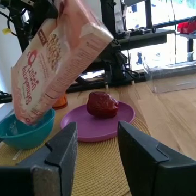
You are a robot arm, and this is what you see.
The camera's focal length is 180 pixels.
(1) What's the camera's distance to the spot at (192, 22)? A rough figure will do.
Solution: 253cm.
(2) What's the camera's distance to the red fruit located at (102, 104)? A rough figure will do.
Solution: 46cm.
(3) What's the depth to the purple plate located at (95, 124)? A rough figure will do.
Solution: 47cm.
